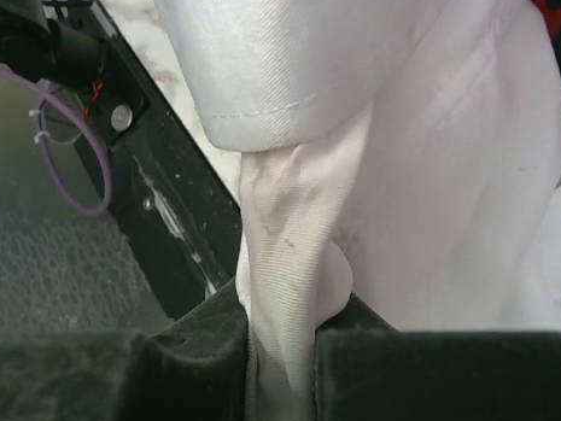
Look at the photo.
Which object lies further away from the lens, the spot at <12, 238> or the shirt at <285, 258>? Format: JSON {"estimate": "spot at <12, 238>"}
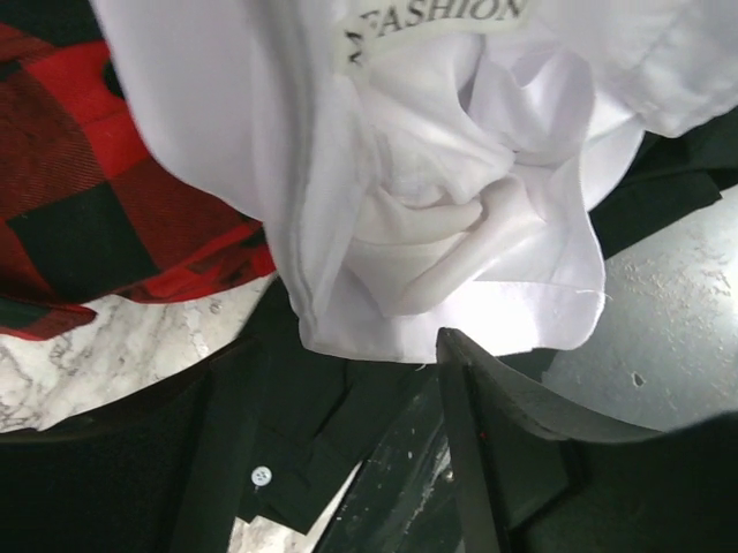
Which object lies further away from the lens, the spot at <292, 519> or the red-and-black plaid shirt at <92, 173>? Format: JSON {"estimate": "spot at <292, 519>"}
